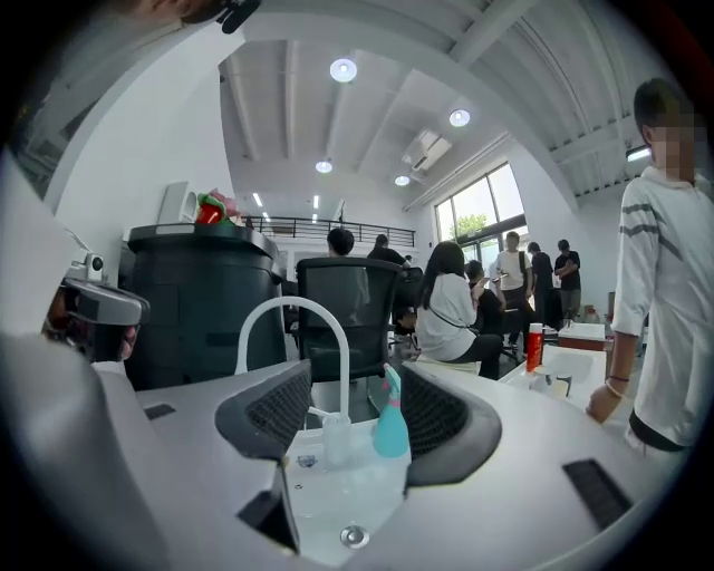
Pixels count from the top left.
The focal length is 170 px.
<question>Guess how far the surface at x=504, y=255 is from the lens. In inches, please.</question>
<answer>about 79.6 inches</answer>
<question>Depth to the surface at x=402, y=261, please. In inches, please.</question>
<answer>about 81.7 inches</answer>
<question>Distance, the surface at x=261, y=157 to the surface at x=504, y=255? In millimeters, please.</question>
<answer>about 7910 millimeters</answer>
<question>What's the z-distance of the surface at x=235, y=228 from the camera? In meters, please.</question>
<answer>about 0.385 meters</answer>
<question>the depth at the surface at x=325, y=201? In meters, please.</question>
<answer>about 6.040 meters</answer>
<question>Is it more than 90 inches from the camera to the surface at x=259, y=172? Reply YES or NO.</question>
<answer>YES</answer>
